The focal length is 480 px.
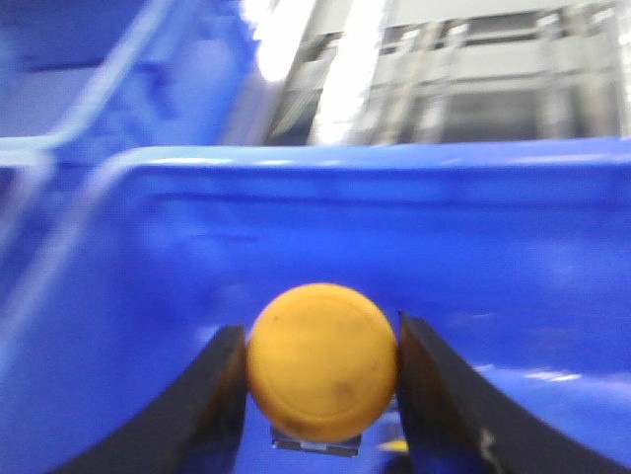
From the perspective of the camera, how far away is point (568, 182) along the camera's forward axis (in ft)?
0.719

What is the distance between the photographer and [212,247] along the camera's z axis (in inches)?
14.04

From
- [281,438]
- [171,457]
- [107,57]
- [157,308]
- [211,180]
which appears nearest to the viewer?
[171,457]

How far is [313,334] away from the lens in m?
0.109

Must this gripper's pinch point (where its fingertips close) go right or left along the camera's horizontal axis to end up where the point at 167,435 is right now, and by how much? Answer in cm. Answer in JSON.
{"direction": "left", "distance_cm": 2.3}

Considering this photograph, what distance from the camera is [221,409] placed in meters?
0.089

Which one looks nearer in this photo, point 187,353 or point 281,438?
point 281,438

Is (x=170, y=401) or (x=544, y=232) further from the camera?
(x=544, y=232)

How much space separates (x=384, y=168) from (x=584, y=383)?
7.48 inches

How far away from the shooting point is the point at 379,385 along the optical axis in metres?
0.105

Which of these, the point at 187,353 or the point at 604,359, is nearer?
the point at 604,359

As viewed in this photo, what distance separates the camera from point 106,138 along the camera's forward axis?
36.4 cm

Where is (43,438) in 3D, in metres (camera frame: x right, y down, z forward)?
(-0.145, 0.111, 0.256)

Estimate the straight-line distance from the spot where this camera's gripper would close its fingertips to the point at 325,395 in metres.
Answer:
0.013

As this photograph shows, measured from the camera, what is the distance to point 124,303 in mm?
304

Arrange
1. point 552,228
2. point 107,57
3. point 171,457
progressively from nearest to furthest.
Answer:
point 171,457 < point 552,228 < point 107,57

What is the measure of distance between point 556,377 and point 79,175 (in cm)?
34.7

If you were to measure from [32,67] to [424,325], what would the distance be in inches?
30.81

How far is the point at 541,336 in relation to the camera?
317 millimetres

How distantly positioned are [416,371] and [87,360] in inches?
9.54

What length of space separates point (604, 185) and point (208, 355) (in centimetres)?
19.5

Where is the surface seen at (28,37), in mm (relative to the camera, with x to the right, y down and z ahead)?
(-395, -257, 660)

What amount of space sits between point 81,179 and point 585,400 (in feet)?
1.188

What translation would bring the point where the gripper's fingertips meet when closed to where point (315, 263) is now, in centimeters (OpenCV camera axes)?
(-0.4, -0.6, 22.4)

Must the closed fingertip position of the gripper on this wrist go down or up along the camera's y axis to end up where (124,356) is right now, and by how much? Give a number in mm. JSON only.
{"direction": "down", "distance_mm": 50}

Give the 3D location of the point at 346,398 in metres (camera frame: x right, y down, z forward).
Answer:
(0.006, 0.037, 0.104)

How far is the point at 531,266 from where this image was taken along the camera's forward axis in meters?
0.283
